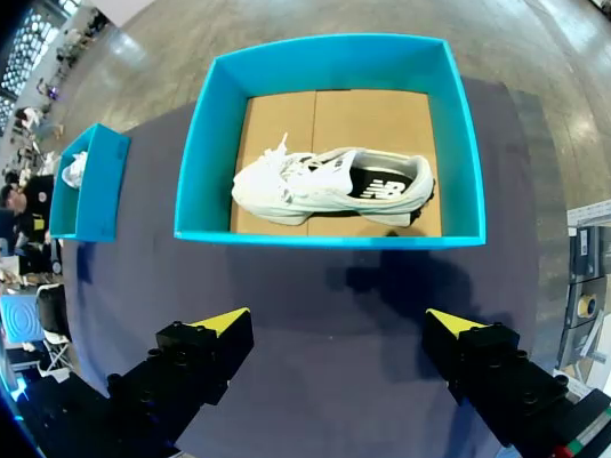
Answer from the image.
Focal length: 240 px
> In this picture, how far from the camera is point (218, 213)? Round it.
38 centimetres
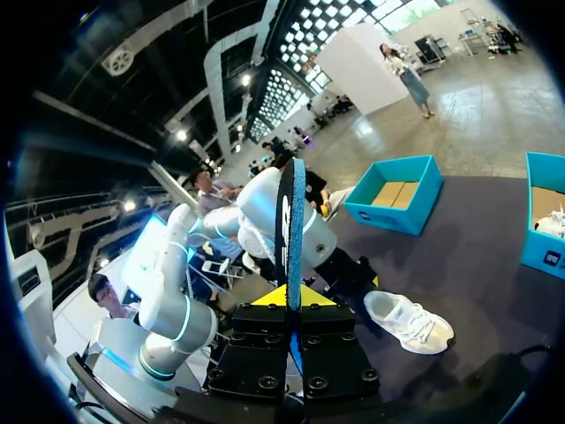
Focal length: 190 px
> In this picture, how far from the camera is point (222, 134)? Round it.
657 centimetres
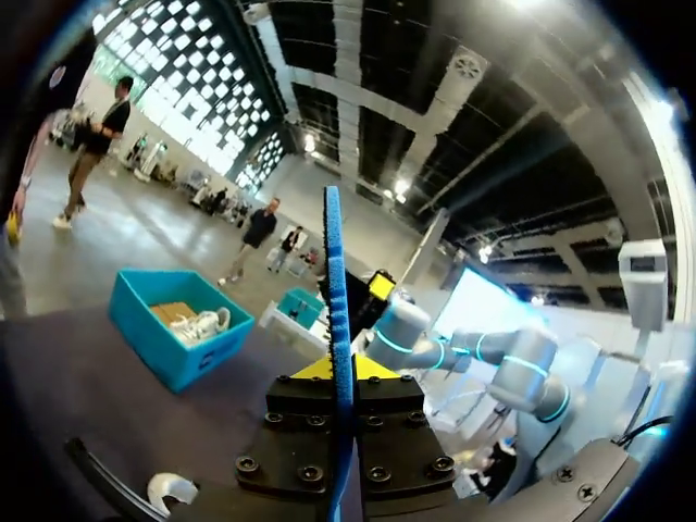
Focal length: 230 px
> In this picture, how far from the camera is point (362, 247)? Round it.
795 centimetres
